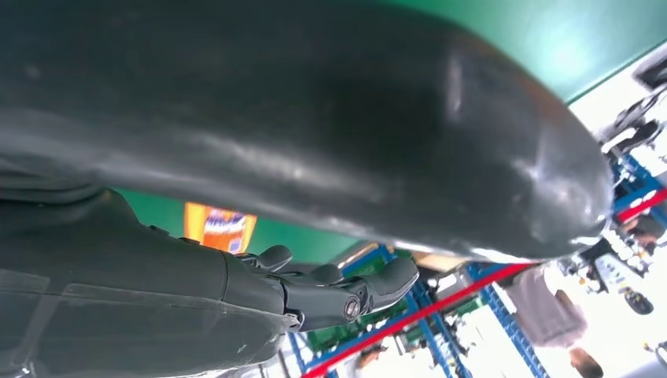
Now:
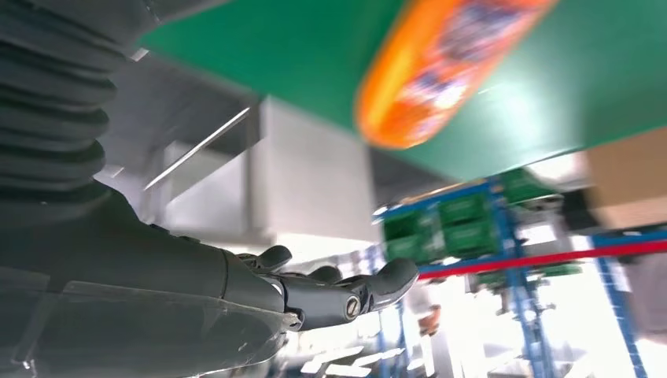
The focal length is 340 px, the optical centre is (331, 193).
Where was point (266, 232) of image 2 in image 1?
hidden
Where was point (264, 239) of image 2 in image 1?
hidden
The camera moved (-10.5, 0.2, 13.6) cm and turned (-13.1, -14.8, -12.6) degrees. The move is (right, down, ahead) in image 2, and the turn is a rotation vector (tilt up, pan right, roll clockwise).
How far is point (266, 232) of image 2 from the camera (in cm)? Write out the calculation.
In image 1: hidden, so can't triangulate
Depth: about 107.0 cm
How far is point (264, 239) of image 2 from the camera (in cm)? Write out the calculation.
In image 1: hidden, so can't triangulate
Depth: about 108.0 cm
